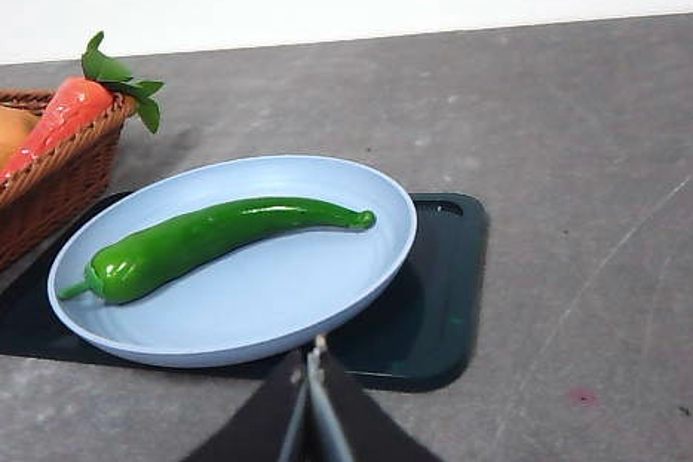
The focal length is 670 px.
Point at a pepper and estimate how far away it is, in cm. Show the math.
Pixel: (163, 251)
Edge pixels: (80, 281), (331, 203)
Size in pixels = sqrt((331 - 80)^2 + (281 - 203)^2) = 263 px
Physical size ≈ 14.6 cm
Depth = focal length * physical size / size in pixels = 670 * 14.6 / 263 = 37.2 cm
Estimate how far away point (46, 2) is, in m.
0.789
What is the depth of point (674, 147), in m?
0.429
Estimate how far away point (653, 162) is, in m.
0.417
